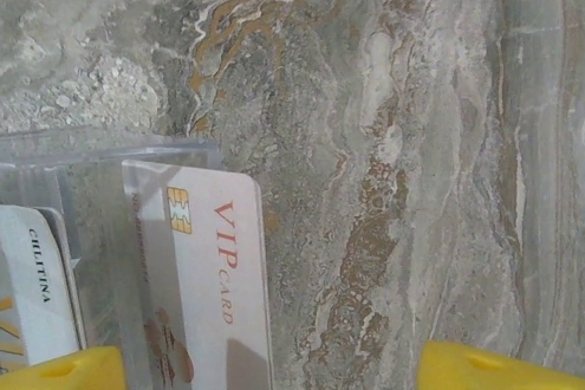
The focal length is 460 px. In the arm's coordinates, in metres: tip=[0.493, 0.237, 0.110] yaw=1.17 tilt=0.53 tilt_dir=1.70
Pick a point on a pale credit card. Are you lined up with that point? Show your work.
Pale credit card: pixel (212, 310)
Spot straight below the gripper: (263, 357)
Gap right in the image ≈ -0.005 m
Gap up in the image ≈ 0.004 m
Image right, in the arm's axes = (cos(yaw), sin(yaw)) = (cos(1.17), sin(1.17)) = (0.390, 0.921)
Image up, in the arm's axes = (-sin(yaw), cos(yaw)) = (-0.921, 0.390)
Move = gap right · image right + gap up · image up = -0.005 · (0.390, 0.921) + 0.004 · (-0.921, 0.390) = (-0.006, -0.003) m
Target = tip + move = (0.493, 0.237) + (-0.006, -0.003) = (0.487, 0.234) m
Length of the move = √((-0.006)² + (-0.003)²) = 0.007 m
Lined up (within 0.02 m)? 0.007 < 0.02, so yes
